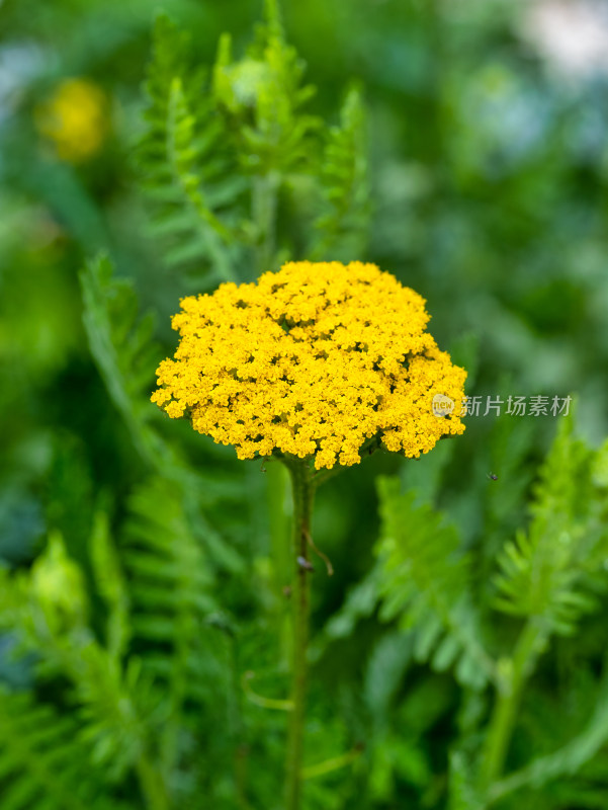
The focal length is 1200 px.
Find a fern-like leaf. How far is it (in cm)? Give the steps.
Location: (172, 605)
Edge pixels: (156, 482), (172, 765)
Apparent span = sqrt((172 - 156)^2 + (765 - 482)^2) = 283 px
Real span ≈ 10.1 cm
Distance = focal length * real span / apparent span = 1200 * 10.1 / 283 = 42.8 cm
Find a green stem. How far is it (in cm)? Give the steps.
Location: (510, 703)
Edge pixels: (484, 788), (534, 622)
Apparent span = sqrt((534 - 484)^2 + (788 - 622)^2) = 173 px
Real span ≈ 5.6 cm
Distance = focal length * real span / apparent span = 1200 * 5.6 / 173 = 38.8 cm
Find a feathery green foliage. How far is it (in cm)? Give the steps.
Location: (430, 585)
Edge pixels: (385, 478), (468, 684)
Apparent span = sqrt((468 - 385)^2 + (684 - 478)^2) = 222 px
Real span ≈ 6.8 cm
Distance = focal length * real span / apparent span = 1200 * 6.8 / 222 = 36.8 cm
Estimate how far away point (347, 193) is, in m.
0.363
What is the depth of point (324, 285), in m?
0.299
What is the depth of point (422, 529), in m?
0.349
